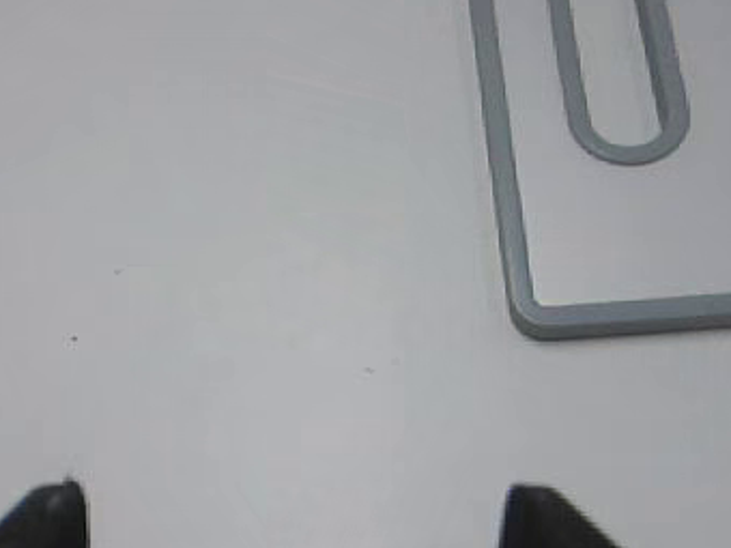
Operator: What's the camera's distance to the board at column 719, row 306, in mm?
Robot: That's 347 mm.
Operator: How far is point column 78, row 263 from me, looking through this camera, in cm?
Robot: Roughly 37.5 cm from the viewpoint.
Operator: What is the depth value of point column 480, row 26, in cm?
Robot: Estimated at 39.9 cm.
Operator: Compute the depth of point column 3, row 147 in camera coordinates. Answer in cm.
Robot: It's 39.9 cm away.
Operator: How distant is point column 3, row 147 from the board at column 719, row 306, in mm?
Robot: I get 263 mm.
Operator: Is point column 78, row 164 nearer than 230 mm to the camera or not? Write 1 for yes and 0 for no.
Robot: 0
